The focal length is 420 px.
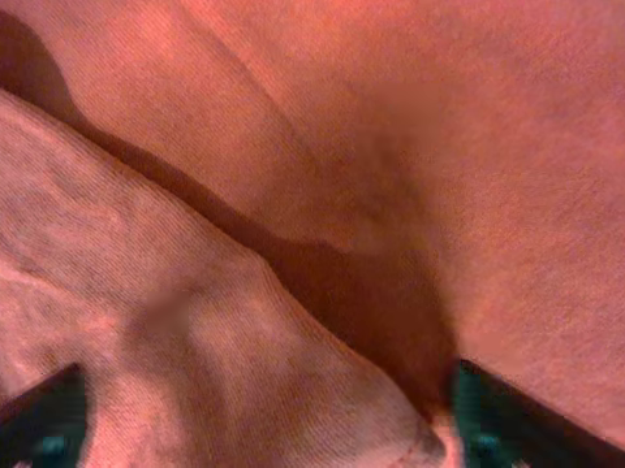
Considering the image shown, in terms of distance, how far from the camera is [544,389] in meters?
0.099

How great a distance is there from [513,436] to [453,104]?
6.5 centimetres

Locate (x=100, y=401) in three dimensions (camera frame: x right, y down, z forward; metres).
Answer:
(-0.053, 0.042, 0.101)

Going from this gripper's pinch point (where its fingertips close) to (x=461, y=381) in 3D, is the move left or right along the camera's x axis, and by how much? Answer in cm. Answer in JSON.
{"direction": "right", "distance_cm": 4.1}

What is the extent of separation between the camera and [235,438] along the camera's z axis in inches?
3.78

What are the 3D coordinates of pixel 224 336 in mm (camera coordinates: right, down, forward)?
(-21, 24, 96)

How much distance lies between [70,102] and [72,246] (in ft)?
0.117

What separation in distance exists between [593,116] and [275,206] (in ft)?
0.224

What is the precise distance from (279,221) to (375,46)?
44 mm

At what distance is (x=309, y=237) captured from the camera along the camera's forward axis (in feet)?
0.323

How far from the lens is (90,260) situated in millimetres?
96

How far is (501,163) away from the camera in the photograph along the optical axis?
93 mm

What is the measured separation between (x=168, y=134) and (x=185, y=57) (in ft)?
0.060

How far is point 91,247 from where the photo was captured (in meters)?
0.096

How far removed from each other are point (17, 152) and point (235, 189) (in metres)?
0.052

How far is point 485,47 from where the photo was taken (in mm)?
91

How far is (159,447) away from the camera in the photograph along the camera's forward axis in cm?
9.9

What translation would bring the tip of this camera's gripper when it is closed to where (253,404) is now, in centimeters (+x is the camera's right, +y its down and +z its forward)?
(-0.4, 0.5, 0.0)

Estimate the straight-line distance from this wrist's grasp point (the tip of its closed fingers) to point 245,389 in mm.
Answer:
6

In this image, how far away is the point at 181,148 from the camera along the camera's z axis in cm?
9.9

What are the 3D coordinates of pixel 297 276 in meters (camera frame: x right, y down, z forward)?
(-0.004, 0.010, 0.100)
